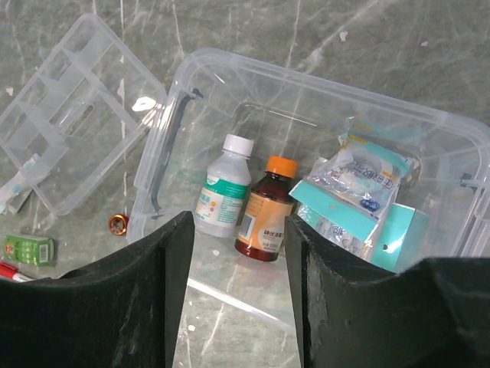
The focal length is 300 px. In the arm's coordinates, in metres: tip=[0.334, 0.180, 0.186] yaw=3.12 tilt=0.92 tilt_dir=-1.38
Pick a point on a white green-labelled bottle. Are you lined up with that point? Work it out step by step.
White green-labelled bottle: pixel (223, 192)
Spot straight below the gripper: (286, 200)
Offset right in the picture ~ -0.059 m
Offset up in the picture ~ 0.008 m
Picture right, in the arm's axes = (cos(yaw), sin(yaw)) = (cos(3.12), sin(3.12)) = (-1.000, 0.022)
Picture up, in the arm's axes = (-sin(yaw), cos(yaw)) = (-0.022, -1.000)
Move = offset right * picture right + offset up * picture up = -0.059 * (-1.000, 0.022) + 0.008 * (-0.022, -1.000) = (0.059, -0.009) m
Target = tip + move = (0.334, 0.180) + (0.059, -0.009) = (0.393, 0.171) m
Length of the move = sqrt(0.059**2 + (-0.009)**2) = 0.060 m
Lined up (within 0.02 m)? 0.060 >= 0.02, so no
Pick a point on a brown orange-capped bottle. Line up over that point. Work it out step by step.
Brown orange-capped bottle: pixel (261, 234)
Spot straight below the gripper: (286, 200)
Offset right in the picture ~ -0.022 m
Offset up in the picture ~ -0.030 m
Picture right, in the arm's axes = (cos(yaw), sin(yaw)) = (cos(3.12), sin(3.12)) = (-1.000, 0.022)
Picture up, in the arm's axes = (-sin(yaw), cos(yaw)) = (-0.022, -1.000)
Move = offset right * picture right + offset up * picture up = -0.022 * (-1.000, 0.022) + (-0.030) * (-0.022, -1.000) = (0.023, 0.030) m
Target = tip + move = (0.334, 0.180) + (0.023, 0.030) = (0.357, 0.210) m
Length of the move = sqrt(0.023**2 + 0.030**2) = 0.038 m
Lined up before moving (within 0.02 m)? 0.038 >= 0.02, so no
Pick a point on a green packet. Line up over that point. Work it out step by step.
Green packet: pixel (29, 249)
Spot straight below the gripper: (286, 200)
Offset right in the picture ~ -0.327 m
Offset up in the picture ~ -0.067 m
Picture right, in the arm's axes = (cos(yaw), sin(yaw)) = (cos(3.12), sin(3.12)) = (-1.000, 0.022)
Picture up, in the arm's axes = (-sin(yaw), cos(yaw)) = (-0.022, -1.000)
Move = offset right * picture right + offset up * picture up = -0.327 * (-1.000, 0.022) + (-0.067) * (-0.022, -1.000) = (0.328, 0.060) m
Target = tip + move = (0.334, 0.180) + (0.328, 0.060) = (0.662, 0.240) m
Length of the move = sqrt(0.328**2 + 0.060**2) = 0.333 m
Lined up before moving (within 0.02 m)? 0.333 >= 0.02, so no
